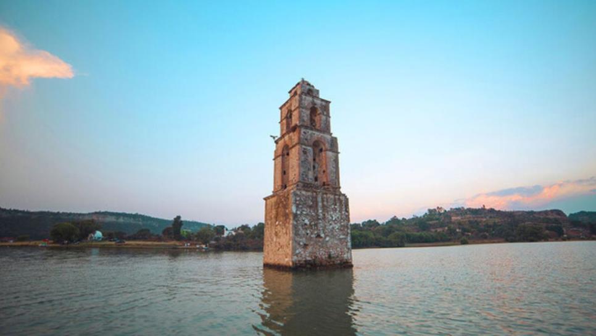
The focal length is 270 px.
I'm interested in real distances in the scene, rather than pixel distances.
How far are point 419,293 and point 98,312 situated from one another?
11451 mm

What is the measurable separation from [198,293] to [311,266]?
8467mm

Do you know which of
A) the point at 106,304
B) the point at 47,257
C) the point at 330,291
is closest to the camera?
the point at 106,304

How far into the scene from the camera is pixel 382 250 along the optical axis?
7412 cm

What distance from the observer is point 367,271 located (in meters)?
19.0

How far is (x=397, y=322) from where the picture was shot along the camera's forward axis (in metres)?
7.13

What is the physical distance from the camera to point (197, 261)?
1240 inches

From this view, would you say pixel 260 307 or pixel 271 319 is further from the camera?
pixel 260 307

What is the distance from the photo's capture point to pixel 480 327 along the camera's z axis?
6.69 meters

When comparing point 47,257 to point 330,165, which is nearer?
point 330,165

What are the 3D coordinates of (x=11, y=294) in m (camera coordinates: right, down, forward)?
(-11.19, 4.95, 10.61)

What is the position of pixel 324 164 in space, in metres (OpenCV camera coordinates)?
(2.14, -0.27, 21.69)

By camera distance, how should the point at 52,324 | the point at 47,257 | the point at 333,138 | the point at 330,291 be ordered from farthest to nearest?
the point at 47,257, the point at 333,138, the point at 330,291, the point at 52,324

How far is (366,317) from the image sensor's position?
7.52m

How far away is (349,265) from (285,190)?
7241 mm

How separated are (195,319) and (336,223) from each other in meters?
13.6

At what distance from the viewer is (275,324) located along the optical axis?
6848 mm

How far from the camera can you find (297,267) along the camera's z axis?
17.7 metres

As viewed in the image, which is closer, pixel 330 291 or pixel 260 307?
pixel 260 307

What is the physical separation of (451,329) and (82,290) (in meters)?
14.1

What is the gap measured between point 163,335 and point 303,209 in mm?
13033

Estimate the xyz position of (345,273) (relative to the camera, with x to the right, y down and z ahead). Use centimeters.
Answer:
(303, 667, 1723)

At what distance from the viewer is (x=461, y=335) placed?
6070 millimetres
